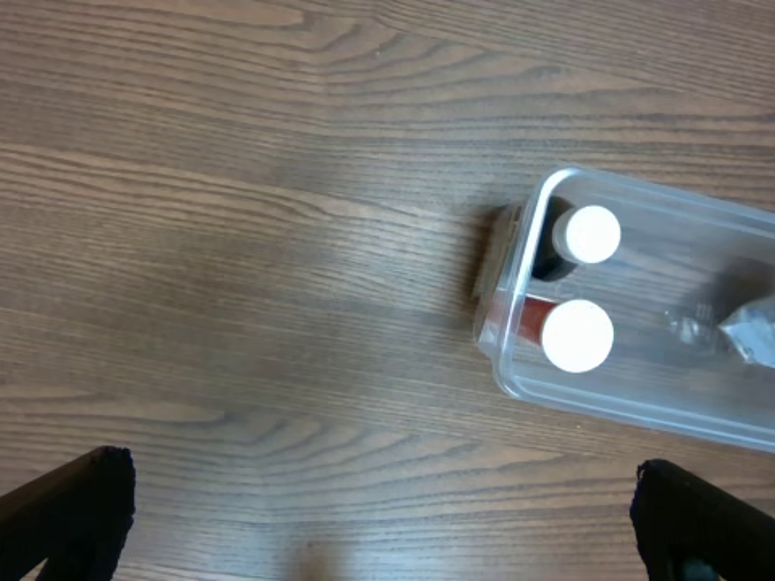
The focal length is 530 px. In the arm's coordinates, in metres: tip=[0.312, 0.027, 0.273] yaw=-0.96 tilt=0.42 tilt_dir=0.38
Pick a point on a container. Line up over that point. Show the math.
Container: at (711, 255)
Where the gripper would land: (338, 321)
Error right in the picture ≈ 0.285 m
Error up in the picture ≈ 0.051 m
Picture right, in the arm's axes = (cos(yaw), sin(yaw)) = (cos(-0.96), sin(-0.96)) = (0.574, -0.819)
Picture up, in the arm's axes = (-sin(yaw), cos(yaw)) = (0.819, 0.574)
Move = error right * picture right + error up * picture up = 0.285 * (0.574, -0.819) + 0.051 * (0.819, 0.574) = (0.205, -0.204) m
New position = tip + move = (0.312, 0.027) + (0.205, -0.204) = (0.517, -0.177) m
Distance to move = sqrt(0.205^2 + (-0.204)^2) = 0.289 m
Lined up to begin with (within 0.02 m)? 0.289 >= 0.02, so no
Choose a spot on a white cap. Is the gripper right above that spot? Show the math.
White cap: at (578, 323)
Where the gripper would land: (338, 321)
Error right in the picture ≈ 0.109 m
Error up in the picture ≈ 0.013 m
Picture right, in the arm's axes = (cos(yaw), sin(yaw)) = (cos(-0.96), sin(-0.96)) = (0.574, -0.819)
Picture up, in the arm's axes = (-sin(yaw), cos(yaw)) = (0.819, 0.574)
Move = error right * picture right + error up * picture up = 0.109 * (0.574, -0.819) + 0.013 * (0.819, 0.574) = (0.073, -0.082) m
New position = tip + move = (0.312, 0.027) + (0.073, -0.082) = (0.385, -0.055) m
Distance to move = sqrt(0.073^2 + (-0.082)^2) = 0.110 m
Lined up (within 0.02 m)? 0.110 >= 0.02, so no
